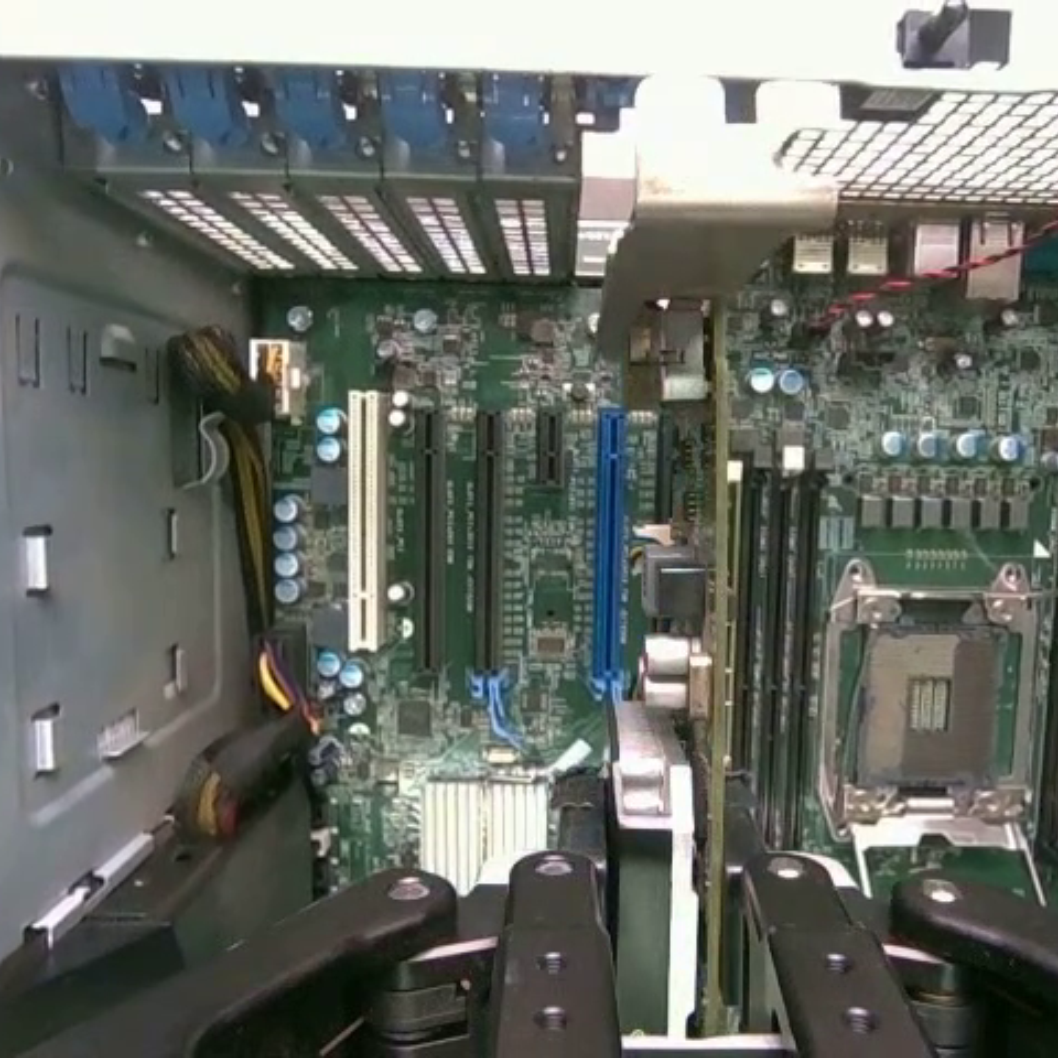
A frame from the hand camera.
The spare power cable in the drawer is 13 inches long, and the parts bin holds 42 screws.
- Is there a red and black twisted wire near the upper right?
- Yes, there is.
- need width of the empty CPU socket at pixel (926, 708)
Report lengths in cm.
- 4.8 centimetres or so.
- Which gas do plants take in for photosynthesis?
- Plants take in carbon dioxide for photosynthesis.
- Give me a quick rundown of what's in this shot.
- It's the inside of an open desktop computer case, with a green motherboard at the back and a metal side panel on the left. Black gripper fingers come in from the bottom, around a card standing edge-on to the camera. A processor socket with its metal frame is on the right.
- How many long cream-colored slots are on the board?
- Just one
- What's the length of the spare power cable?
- The spare power cable is 13 inches long.
